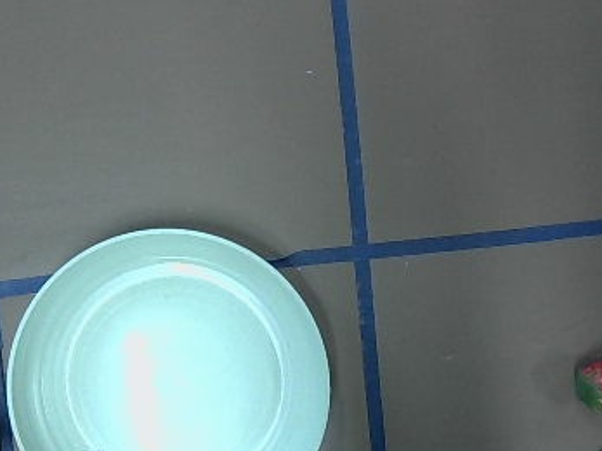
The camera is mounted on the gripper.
Query: Point (368, 96) closer than 910 millimeters to the lens? Return a boolean.
Result: True
Query: how far between point (59, 196) and point (361, 115)
Report lengths in millimeters. Leave out the unit.
Result: 196
Query: So how far away from us is point (552, 283) in this picture, in millimeters? Leave out the unit.
Result: 522
Query: i need the depth for point (361, 115)
Report lengths in millimeters. Leave out the unit.
Result: 514
Query: camera to point (590, 82) distance pls
Report lengths in millimeters. Leave out the unit.
Result: 519
Query: How far into the scene is point (59, 196), counting from the camera, in millimeters? Leave out the unit.
Result: 509
